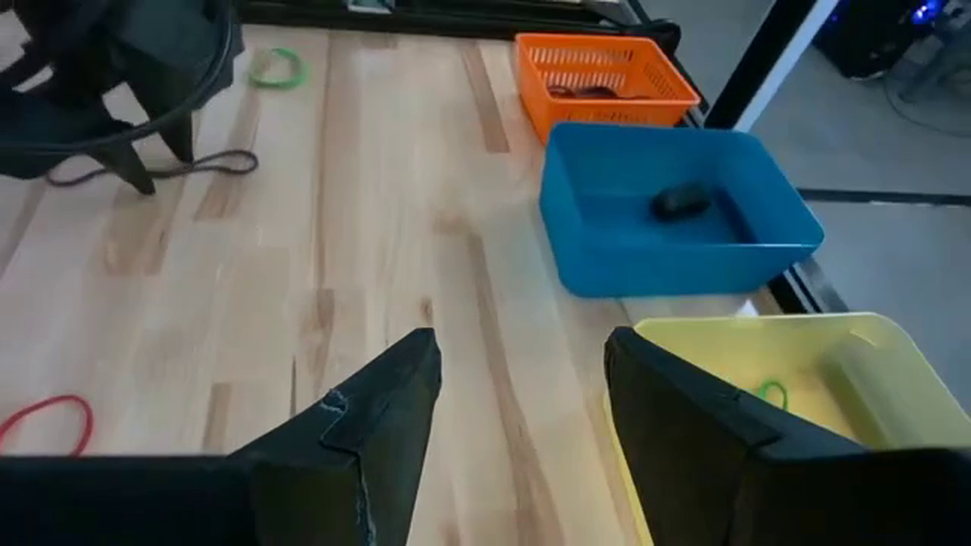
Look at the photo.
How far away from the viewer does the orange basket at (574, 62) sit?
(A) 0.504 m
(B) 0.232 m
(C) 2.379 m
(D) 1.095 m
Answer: (A)
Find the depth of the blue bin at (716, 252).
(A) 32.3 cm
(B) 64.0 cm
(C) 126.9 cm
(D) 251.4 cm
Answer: (A)
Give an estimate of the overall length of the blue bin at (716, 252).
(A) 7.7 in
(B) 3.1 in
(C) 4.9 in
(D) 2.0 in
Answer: (A)
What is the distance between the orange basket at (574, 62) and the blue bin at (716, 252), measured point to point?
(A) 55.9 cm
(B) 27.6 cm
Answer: (B)
